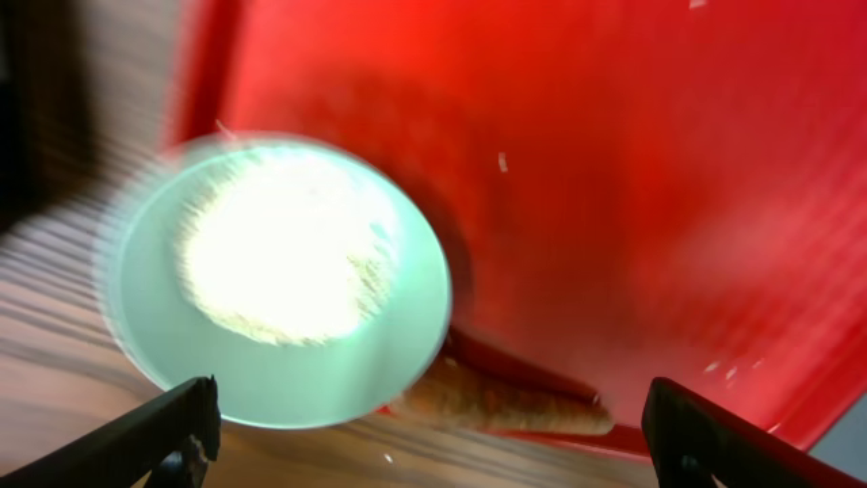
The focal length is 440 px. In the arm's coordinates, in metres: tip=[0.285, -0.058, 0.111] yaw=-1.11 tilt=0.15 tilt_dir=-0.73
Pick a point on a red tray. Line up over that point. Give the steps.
Red tray: at (618, 140)
Spot straight below the gripper: (397, 224)
Error right in the picture: about 0.105 m
Error up in the picture: about 0.035 m
Picture right, in the arm's axes = (cos(yaw), sin(yaw)) = (cos(-1.11), sin(-1.11)) = (0.445, -0.896)
Picture up, in the arm's axes = (-sin(yaw), cos(yaw)) = (0.896, 0.445)
Move = error right * picture right + error up * picture up = 0.105 * (0.445, -0.896) + 0.035 * (0.896, 0.445) = (0.078, -0.079) m
Target = tip + move = (0.285, -0.058) + (0.078, -0.079) = (0.363, -0.137) m
Distance to move = sqrt(0.078^2 + (-0.079)^2) = 0.111 m
Lined up before the move (within 0.02 m)? 0.111 >= 0.02, so no
